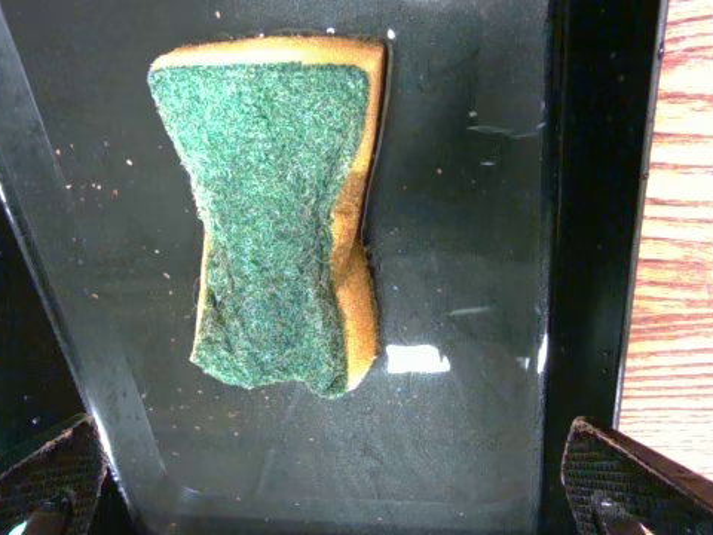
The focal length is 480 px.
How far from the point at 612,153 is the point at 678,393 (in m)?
0.097

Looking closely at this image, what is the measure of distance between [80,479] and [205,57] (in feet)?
0.297

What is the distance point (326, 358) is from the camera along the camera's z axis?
0.432ft

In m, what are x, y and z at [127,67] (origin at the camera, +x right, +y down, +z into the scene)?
(-0.066, -0.057, 0.134)

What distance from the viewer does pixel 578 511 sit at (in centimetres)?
9.2

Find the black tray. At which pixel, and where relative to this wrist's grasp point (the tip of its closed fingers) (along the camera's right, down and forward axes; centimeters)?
[588, 223], offset (6.2, -4.5, 2.7)

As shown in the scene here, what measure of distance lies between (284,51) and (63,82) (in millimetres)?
78

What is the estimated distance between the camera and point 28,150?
0.147m

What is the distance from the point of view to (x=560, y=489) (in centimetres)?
16.8

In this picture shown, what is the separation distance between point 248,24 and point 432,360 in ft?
0.379

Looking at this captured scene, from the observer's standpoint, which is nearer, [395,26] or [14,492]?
[14,492]

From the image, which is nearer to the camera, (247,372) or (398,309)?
(247,372)

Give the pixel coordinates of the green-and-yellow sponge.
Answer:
[284, 208]

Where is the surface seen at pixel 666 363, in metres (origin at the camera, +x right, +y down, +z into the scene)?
(0.097, 0.030, 0.156)

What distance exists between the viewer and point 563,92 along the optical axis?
0.123 meters

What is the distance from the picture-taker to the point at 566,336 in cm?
14.3

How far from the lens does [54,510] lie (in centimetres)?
7.9

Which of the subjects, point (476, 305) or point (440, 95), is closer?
point (440, 95)

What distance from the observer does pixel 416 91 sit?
128mm
